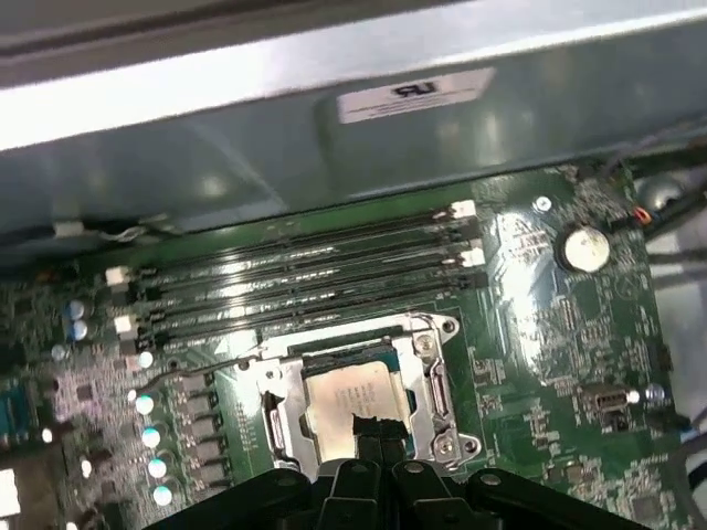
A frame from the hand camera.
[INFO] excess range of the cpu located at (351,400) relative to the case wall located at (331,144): 80 mm
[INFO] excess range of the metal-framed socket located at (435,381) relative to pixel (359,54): 120 mm
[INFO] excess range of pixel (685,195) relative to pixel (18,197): 93 mm
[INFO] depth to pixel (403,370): 194 mm
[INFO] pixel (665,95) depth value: 128 mm
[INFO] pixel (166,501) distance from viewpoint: 193 mm
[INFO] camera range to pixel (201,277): 199 mm
